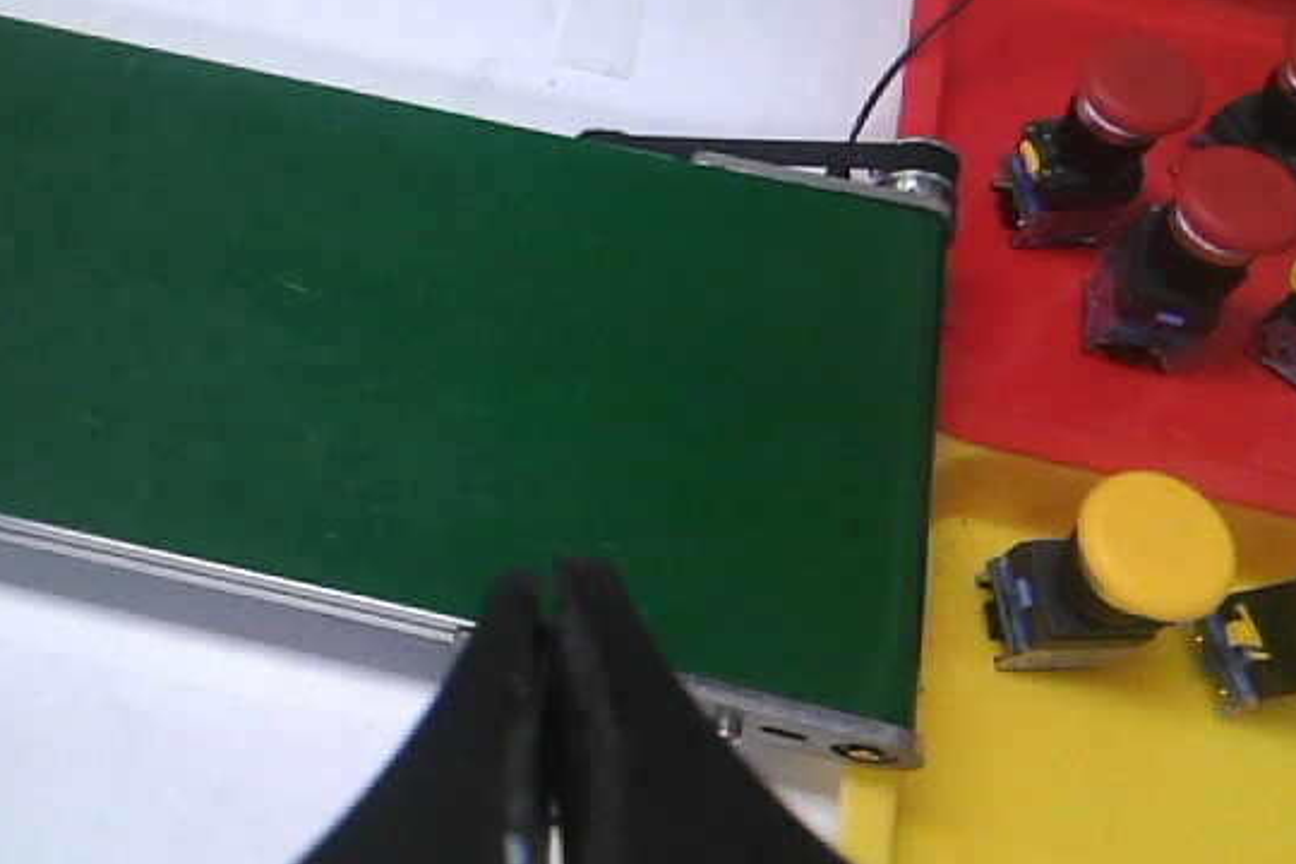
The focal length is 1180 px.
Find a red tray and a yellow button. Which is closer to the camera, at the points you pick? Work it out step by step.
Red tray: at (1009, 368), depth ≈ 39.9 cm
Yellow button: at (1150, 546), depth ≈ 29.3 cm
Comparison: 29.3 < 39.9
Answer: yellow button
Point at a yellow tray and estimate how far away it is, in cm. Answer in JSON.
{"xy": [1033, 800], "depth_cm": 33.7}
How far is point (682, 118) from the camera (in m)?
0.448
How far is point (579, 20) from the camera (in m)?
0.469
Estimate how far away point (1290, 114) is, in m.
0.386
